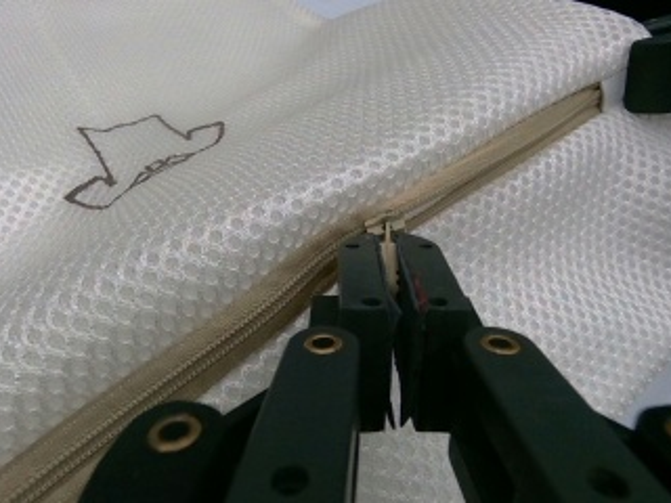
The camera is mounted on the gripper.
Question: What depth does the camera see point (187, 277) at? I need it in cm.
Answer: 10 centimeters

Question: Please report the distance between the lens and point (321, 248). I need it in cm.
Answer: 11 centimeters

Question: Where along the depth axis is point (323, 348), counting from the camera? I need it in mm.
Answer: 74 millimeters

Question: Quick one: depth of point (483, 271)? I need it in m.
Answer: 0.13 meters

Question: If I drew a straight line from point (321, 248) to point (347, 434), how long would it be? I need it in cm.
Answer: 6 centimeters

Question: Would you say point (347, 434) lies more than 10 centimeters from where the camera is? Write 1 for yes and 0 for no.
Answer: 0

